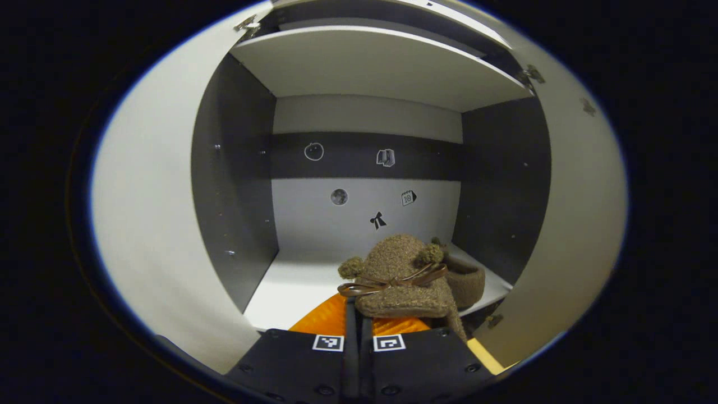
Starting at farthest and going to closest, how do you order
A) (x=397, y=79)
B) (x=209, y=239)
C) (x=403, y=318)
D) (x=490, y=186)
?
(x=490, y=186), (x=397, y=79), (x=209, y=239), (x=403, y=318)

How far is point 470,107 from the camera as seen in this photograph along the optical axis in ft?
1.068

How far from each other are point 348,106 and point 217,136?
29.7 cm

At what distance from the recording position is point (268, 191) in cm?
37.0

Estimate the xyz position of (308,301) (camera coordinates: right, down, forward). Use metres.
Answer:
(-0.081, 0.178, 0.247)

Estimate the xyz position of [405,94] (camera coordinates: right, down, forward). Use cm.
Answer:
(10.8, -29.2, 33.0)

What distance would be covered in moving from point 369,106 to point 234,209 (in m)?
0.364

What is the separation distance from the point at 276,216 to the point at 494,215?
0.511 m

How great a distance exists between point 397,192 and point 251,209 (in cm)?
31.6

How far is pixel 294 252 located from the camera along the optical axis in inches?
16.55

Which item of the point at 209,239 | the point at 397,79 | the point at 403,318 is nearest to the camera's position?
the point at 403,318

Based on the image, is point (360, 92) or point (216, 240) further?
point (360, 92)

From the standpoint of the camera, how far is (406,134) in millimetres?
380

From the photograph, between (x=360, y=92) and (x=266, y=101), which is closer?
(x=266, y=101)

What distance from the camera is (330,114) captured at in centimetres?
35.3

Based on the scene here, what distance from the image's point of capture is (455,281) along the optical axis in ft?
0.674

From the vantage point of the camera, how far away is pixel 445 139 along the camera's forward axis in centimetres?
39.1

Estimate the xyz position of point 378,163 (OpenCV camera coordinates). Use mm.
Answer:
(45, -108, 391)

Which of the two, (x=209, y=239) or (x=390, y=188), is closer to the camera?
(x=209, y=239)

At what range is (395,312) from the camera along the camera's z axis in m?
0.088

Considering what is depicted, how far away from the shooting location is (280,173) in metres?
0.379

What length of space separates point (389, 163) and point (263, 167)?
0.275 metres

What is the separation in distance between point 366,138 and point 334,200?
0.572ft
